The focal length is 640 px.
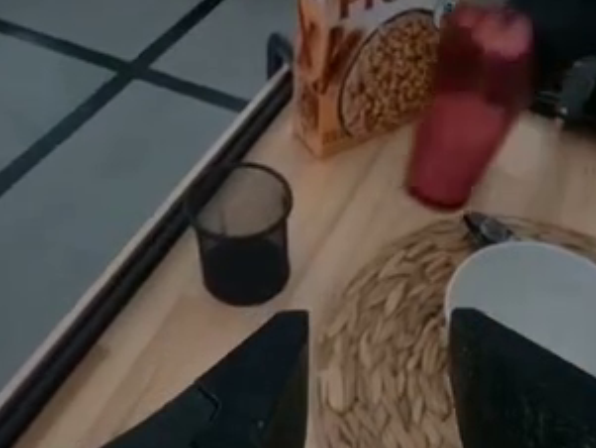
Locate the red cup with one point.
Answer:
[466, 106]

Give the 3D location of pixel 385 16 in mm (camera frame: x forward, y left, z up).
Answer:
(628, -86, 203)

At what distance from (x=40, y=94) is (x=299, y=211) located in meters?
1.85

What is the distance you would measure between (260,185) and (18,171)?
1.62m

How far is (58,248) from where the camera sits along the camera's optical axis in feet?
5.81

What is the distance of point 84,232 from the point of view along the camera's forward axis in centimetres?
180.9

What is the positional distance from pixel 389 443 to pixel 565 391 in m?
0.45

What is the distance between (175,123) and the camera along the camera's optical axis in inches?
83.62

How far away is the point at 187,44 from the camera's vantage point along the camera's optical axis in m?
2.44

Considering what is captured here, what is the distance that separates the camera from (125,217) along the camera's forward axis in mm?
1848

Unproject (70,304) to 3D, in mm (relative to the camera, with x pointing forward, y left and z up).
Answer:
(1643, 571, -202)

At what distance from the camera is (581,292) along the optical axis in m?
0.51

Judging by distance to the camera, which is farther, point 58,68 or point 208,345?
point 58,68

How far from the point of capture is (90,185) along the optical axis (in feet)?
6.36

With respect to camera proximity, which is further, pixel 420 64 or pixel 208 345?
pixel 420 64

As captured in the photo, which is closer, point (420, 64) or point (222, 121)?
point (420, 64)

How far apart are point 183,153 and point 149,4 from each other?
0.93 meters

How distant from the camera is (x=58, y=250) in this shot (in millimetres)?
1765
